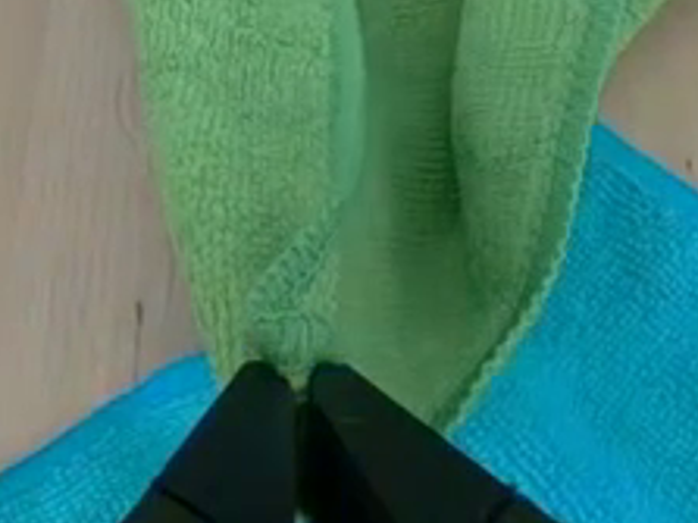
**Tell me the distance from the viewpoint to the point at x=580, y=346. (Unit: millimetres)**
193 millimetres

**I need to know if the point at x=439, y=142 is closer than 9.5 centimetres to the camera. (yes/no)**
No

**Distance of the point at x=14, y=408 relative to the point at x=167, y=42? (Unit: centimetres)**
7.3 centimetres

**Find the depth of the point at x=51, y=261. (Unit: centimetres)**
19.1 centimetres

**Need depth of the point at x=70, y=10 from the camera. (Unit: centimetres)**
20.6 centimetres

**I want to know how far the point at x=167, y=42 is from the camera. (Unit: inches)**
6.5 inches

